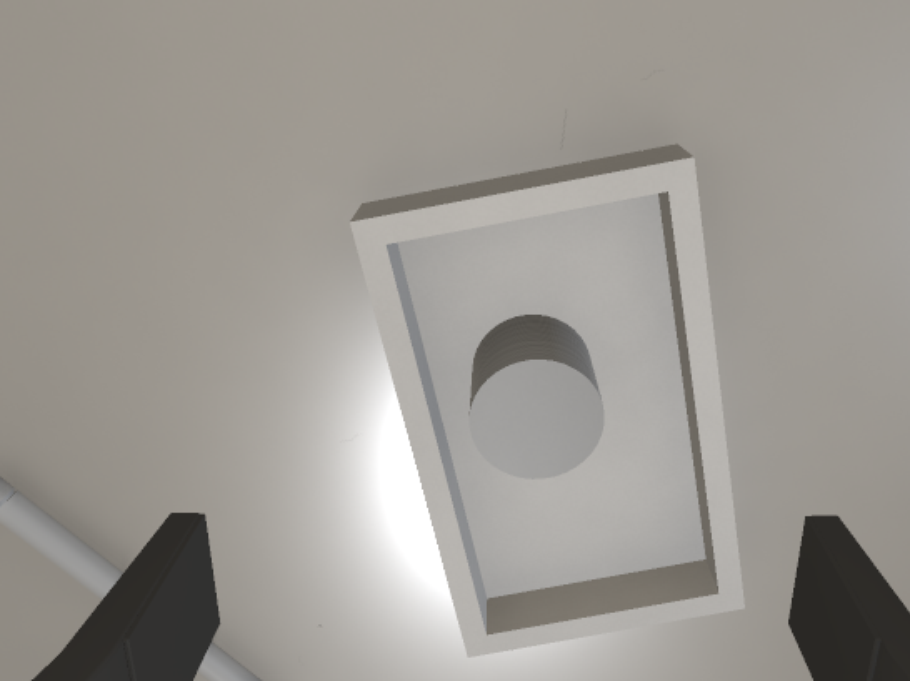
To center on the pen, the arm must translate left.
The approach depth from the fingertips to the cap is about 3.7 cm.
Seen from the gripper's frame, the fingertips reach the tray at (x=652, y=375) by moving 3.4 cm to the right, 0.5 cm up and 6.2 cm forward.
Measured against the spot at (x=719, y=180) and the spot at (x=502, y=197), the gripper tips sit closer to the spot at (x=502, y=197).
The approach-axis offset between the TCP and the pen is 5.5 cm.
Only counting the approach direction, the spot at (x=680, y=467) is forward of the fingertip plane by 6.2 cm.
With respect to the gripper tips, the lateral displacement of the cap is 0.5 cm to the right.
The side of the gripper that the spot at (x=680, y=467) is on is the right.
